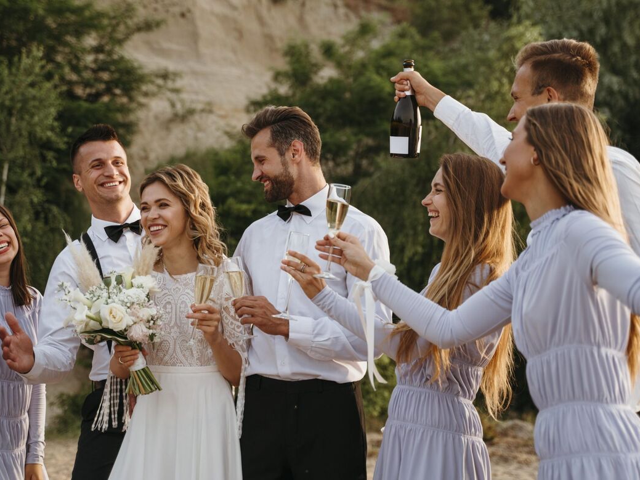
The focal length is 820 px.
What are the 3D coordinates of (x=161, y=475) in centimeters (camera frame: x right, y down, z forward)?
(-79, 117, 406)

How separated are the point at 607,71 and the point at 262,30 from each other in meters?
11.5

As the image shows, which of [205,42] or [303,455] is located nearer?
[303,455]

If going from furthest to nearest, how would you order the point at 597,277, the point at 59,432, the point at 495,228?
the point at 59,432
the point at 495,228
the point at 597,277

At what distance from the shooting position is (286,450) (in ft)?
14.3

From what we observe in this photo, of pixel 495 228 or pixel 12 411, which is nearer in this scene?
pixel 495 228

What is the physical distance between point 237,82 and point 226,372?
20803 millimetres

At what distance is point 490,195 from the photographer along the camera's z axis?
3.98 meters

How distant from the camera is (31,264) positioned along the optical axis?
14.5 metres

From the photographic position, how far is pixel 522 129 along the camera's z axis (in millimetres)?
2962

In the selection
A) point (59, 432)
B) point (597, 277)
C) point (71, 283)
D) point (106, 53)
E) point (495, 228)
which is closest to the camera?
point (597, 277)

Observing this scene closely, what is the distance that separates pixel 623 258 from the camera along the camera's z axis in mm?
2544

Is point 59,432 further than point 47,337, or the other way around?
point 59,432

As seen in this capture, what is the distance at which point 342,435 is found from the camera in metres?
4.42

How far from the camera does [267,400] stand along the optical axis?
4.45 meters

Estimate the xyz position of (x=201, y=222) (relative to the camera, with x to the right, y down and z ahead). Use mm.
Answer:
(-657, -96, 4547)

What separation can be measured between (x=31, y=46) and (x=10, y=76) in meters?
2.51

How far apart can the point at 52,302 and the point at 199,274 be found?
115cm

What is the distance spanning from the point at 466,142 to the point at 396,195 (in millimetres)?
10195

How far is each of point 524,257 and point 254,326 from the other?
1.96 m

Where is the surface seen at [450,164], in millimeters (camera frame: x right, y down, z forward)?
(634, -365, 4001)

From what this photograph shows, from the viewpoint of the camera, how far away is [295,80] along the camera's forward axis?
65.7 ft

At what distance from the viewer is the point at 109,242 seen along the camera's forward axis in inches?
194
